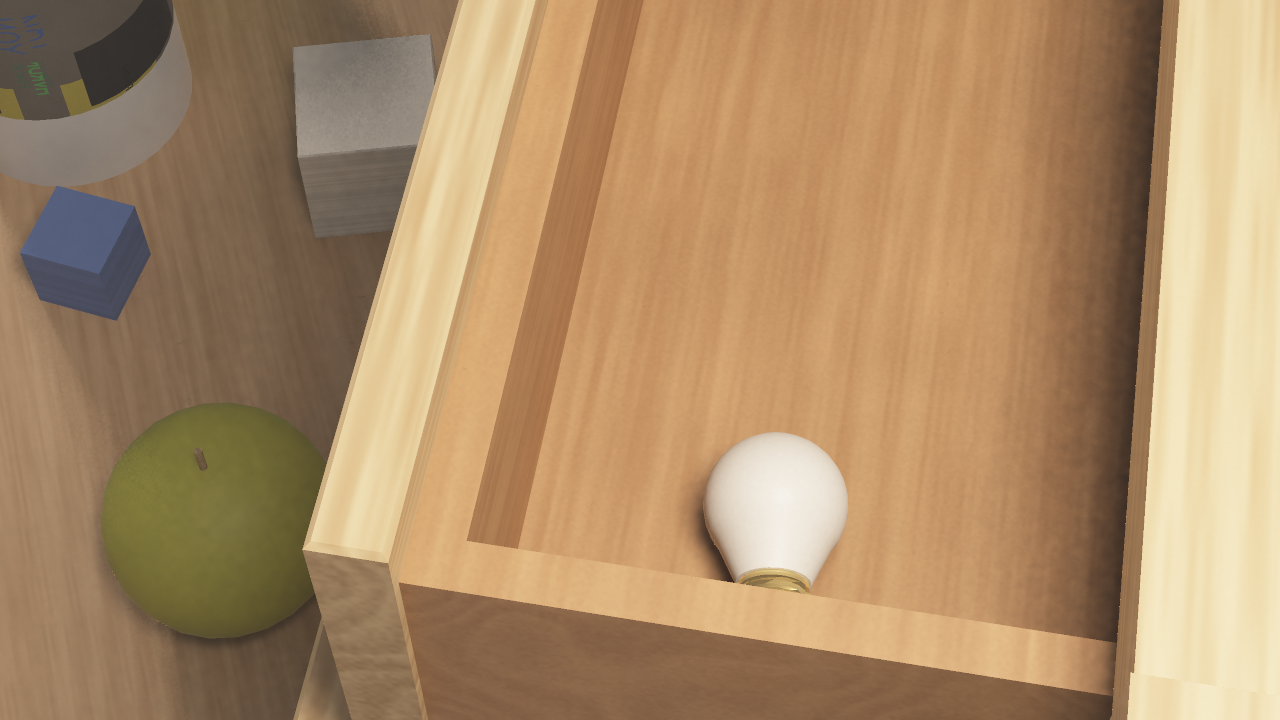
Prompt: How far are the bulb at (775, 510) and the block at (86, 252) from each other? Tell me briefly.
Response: Estimated: 0.485 m.

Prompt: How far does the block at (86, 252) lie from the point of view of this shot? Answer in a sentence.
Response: I'd estimate 0.784 m.

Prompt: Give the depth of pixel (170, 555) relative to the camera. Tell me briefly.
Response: Roughly 0.689 m.

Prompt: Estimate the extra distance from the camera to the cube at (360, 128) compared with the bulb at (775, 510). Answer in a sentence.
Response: That's about 0.434 m.

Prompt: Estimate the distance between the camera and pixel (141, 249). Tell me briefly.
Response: 0.811 m, roughly.

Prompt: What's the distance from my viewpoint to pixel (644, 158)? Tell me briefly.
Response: Depth: 0.416 m.

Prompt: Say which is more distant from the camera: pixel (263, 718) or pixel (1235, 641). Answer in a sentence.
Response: I'd go with pixel (263, 718).

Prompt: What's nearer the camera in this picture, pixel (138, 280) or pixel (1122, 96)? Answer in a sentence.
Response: That's pixel (1122, 96).

